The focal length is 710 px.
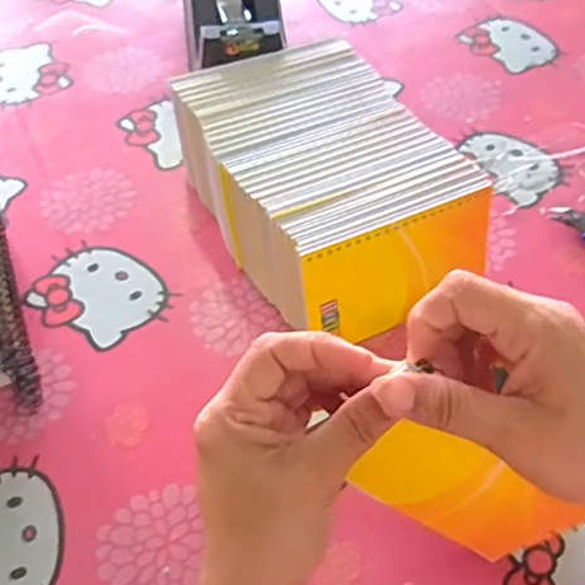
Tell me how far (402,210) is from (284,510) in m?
0.210

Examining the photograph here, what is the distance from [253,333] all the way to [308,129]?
138mm

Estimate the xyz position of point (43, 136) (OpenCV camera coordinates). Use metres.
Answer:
(-0.197, -0.123, 0.563)

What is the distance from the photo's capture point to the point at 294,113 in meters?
0.468

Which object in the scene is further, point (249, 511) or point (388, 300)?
point (388, 300)

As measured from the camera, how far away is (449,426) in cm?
26.7

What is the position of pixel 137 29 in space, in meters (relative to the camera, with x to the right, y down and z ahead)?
(-0.141, -0.241, 0.651)

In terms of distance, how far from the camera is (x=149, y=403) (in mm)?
423

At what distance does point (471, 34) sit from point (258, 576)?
0.558 metres

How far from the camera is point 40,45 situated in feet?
2.066

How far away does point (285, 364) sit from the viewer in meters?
0.283

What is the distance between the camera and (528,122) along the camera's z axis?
0.585 meters

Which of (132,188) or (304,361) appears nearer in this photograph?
(304,361)

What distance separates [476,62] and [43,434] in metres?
0.476

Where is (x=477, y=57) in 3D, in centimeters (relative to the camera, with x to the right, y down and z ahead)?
(16.7, -21.1, 63.6)

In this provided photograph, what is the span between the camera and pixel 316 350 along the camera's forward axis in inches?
11.07

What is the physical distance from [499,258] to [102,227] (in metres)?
0.280

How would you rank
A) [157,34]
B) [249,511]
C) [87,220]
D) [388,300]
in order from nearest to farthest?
1. [249,511]
2. [388,300]
3. [87,220]
4. [157,34]

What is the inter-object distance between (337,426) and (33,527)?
0.649ft

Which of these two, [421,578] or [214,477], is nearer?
[214,477]

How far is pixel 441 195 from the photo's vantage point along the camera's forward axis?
16.56 inches

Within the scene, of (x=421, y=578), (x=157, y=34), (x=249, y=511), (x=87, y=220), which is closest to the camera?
(x=249, y=511)

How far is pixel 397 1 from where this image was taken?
69.0cm
